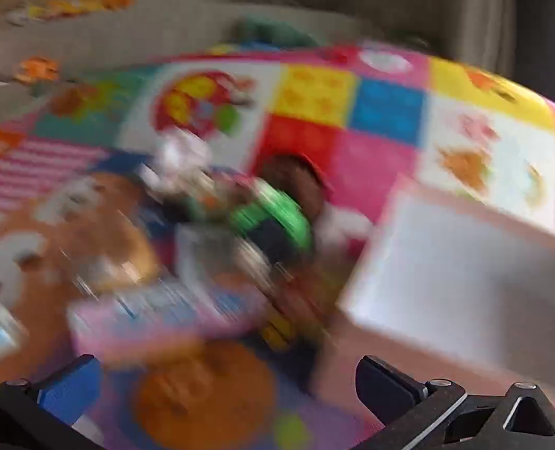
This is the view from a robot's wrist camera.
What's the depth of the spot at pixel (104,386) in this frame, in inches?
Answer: about 7.5 in
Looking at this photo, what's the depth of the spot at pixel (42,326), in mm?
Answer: about 219 mm
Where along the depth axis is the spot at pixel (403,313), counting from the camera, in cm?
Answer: about 27.4 cm
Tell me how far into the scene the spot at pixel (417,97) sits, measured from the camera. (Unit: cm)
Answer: about 48.1 cm
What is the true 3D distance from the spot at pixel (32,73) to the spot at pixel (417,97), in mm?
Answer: about 1484 mm
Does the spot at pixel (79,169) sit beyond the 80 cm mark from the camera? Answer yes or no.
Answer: no
